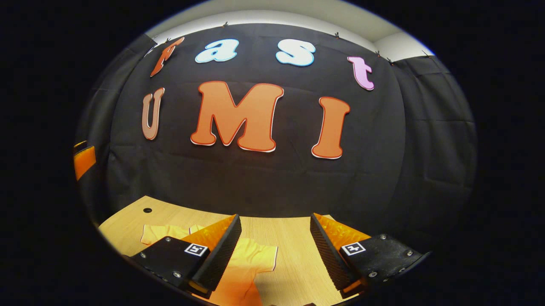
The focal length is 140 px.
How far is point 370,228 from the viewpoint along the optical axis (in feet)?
1.92

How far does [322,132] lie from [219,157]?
0.43 metres

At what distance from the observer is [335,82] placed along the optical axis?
18.64 inches

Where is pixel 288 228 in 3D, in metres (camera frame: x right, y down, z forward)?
(0.069, 0.368, 0.526)

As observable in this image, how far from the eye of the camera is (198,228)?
1.372ft

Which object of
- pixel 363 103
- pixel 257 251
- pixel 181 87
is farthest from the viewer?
pixel 363 103

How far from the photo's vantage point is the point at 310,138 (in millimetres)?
526

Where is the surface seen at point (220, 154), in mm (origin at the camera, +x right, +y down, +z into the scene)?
(-208, -8, 511)

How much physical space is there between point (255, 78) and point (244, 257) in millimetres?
720

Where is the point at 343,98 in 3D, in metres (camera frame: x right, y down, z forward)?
(0.312, -0.290, 0.494)

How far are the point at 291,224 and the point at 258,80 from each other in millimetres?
719

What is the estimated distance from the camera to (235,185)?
0.55m

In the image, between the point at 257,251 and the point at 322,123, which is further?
the point at 322,123

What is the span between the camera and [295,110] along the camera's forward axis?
1.618 feet

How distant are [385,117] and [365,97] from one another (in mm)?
176

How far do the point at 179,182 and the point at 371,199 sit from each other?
1009 mm

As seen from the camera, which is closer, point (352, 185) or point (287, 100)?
point (287, 100)

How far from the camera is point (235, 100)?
460 mm

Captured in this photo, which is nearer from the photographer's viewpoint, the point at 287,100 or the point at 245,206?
the point at 287,100

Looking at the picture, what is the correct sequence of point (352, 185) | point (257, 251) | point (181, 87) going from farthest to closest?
point (352, 185) → point (181, 87) → point (257, 251)

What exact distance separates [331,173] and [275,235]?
1.294 feet

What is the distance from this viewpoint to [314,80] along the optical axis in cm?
46.6

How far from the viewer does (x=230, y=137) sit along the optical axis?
49.4cm
